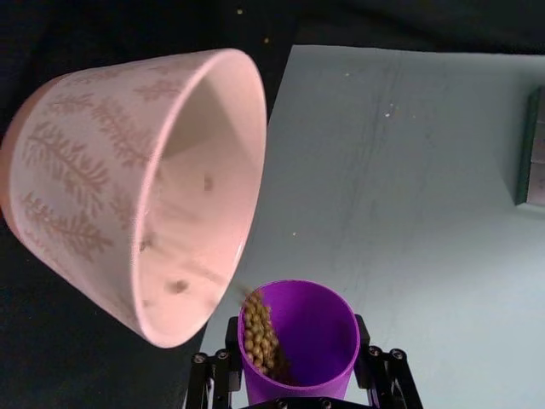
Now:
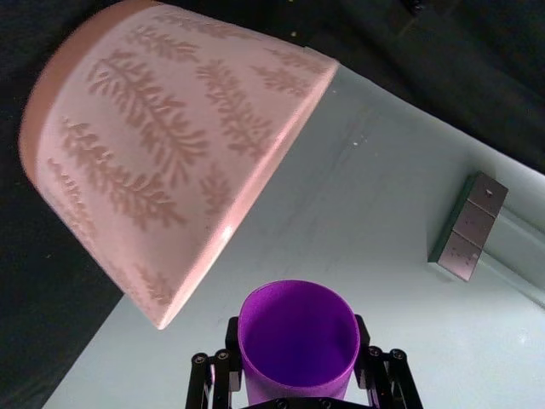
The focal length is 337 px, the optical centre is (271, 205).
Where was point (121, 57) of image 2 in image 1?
[40, 128]
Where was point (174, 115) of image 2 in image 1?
[80, 157]
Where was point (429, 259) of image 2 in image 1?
[516, 201]
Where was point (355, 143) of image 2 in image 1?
[387, 114]
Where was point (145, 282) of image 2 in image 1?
[115, 307]
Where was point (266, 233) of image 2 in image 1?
[329, 234]
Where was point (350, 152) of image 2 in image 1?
[385, 124]
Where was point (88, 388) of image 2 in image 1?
out of view
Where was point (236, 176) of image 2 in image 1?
[131, 188]
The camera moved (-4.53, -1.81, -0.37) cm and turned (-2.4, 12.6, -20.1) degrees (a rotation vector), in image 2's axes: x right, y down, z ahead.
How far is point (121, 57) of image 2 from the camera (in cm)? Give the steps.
Match in image 1: (40, 128)
Lens distortion: small
Without the rotation = (40, 128) rotated by (2.4, -12.6, 20.1) degrees = (-38, -9)
Disparity in x = -38 − 121 = -159 px
Pixels from centre = -38 − 271 = -309 px
Depth = (focal length × move right − pixels from centre × move ahead) ÷ disparity = (337 × (-4.53) − (-309) × (-0.37)) ÷ (-159) = (-1526.61 − 114.33) ÷ (-159) = -1640.94 ÷ (-159) = 10.3 cm
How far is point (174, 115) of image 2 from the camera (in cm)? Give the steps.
Match in image 1: (80, 157)
Lens distortion: small
Without the rotation = (80, 157) rotated by (2.4, -12.6, 20.1) degrees = (3, 45)
Disparity in x = 3 − 174 = -171 px
Pixels from centre = 3 − 271 = -268 px
Depth = (focal length × move right − pixels from centre × move ahead) ÷ disparity = (337 × (-4.53) − (-268) × (-0.37)) ÷ (-171) = (-1526.61 − 99.16) ÷ (-171) = -1625.77 ÷ (-171) = 9.5 cm
